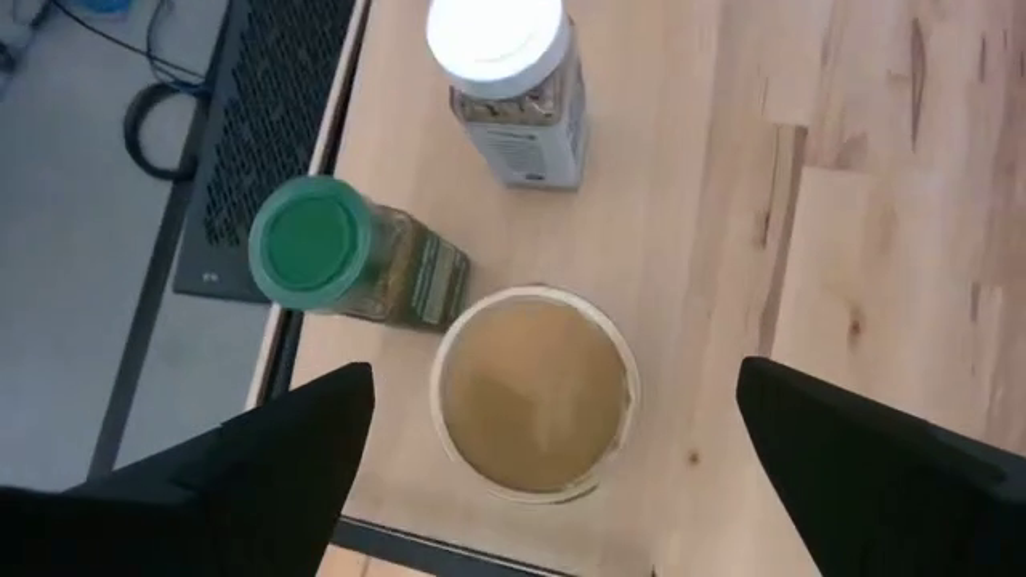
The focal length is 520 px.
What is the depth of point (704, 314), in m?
0.38
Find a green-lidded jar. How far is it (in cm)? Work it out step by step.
Location: (347, 258)
Edges: (349, 314), (368, 200)
Apparent span = √((368 − 349)² + (314 − 200)²) = 116 px
Real span ≈ 3.8 cm
Depth = focal length × real span / apparent span = 520 × 3.8 / 116 = 17.0 cm
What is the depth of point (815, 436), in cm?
8.3
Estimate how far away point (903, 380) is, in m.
0.35
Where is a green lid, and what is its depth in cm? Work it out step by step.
Location: (311, 225)
Edges: (310, 177), (310, 308)
Apparent span = 308 − 177 = 131 px
Real span ≈ 4.3 cm
Depth = focal length × real span / apparent span = 520 × 4.3 / 131 = 17.1 cm
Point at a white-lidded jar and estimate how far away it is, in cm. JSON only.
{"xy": [500, 40], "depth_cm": 16.2}
